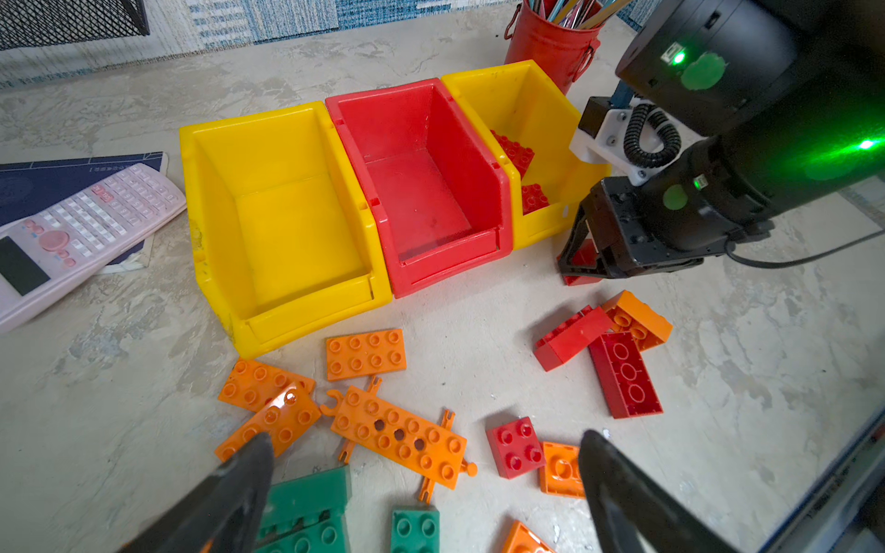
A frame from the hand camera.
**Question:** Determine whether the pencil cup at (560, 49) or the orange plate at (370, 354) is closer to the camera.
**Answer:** The orange plate

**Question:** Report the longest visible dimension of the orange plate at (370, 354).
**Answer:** Roughly 63 millimeters

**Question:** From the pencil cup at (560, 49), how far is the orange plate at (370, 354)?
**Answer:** Roughly 362 millimeters

